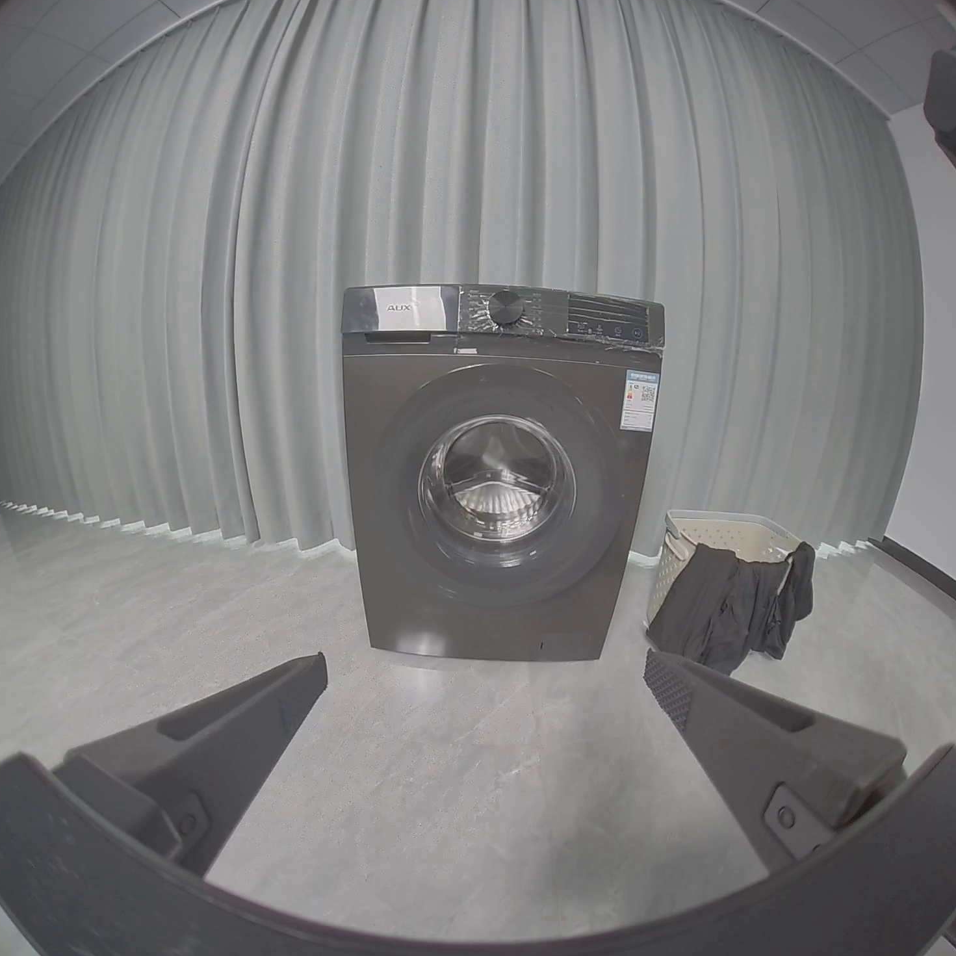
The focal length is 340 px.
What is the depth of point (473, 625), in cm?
76.2
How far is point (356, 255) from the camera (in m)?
0.97
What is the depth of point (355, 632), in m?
0.89
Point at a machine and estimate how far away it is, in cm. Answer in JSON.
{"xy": [502, 411], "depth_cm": 59.6}
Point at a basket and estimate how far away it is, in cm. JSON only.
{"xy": [749, 536], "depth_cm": 88.8}
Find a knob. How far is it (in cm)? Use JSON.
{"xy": [502, 307], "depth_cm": 52.9}
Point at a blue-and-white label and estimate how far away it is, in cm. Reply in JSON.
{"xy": [641, 383], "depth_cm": 57.2}
